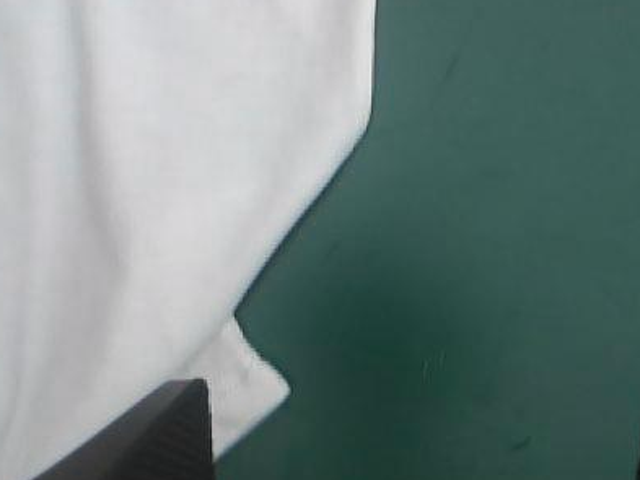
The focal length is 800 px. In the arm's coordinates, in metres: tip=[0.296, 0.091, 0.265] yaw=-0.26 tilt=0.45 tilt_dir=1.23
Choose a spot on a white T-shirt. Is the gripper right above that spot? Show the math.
White T-shirt: pixel (135, 54)
Going straight down, the gripper lands at: (398, 355)
Error right in the image: about -0.103 m
Error up in the image: about 0.111 m
Image right, in the arm's axes = (cos(yaw), sin(yaw)) = (cos(-0.26), sin(-0.26)) = (0.966, -0.257)
Image up, in the arm's axes = (-sin(yaw), cos(yaw)) = (0.257, 0.966)
Move = error right * image right + error up * image up = -0.103 * (0.966, -0.257) + 0.111 * (0.257, 0.966) = (-0.071, 0.134) m
Goal = tip + move = (0.296, 0.091) + (-0.071, 0.134) = (0.225, 0.225) m
Distance to move = sqrt((-0.071)^2 + 0.134^2) = 0.152 m
Lined up (within 0.02 m)? 0.152 >= 0.02, so no
